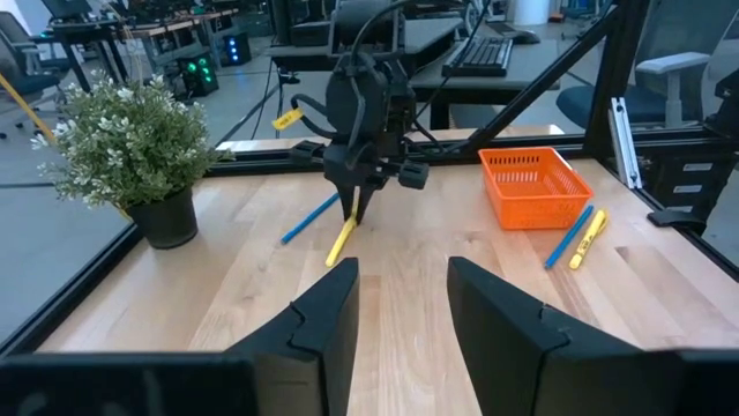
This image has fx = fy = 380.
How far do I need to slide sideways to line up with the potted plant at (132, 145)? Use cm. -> 26.7 centimeters left
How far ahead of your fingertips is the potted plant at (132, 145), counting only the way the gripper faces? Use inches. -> 11.7 inches
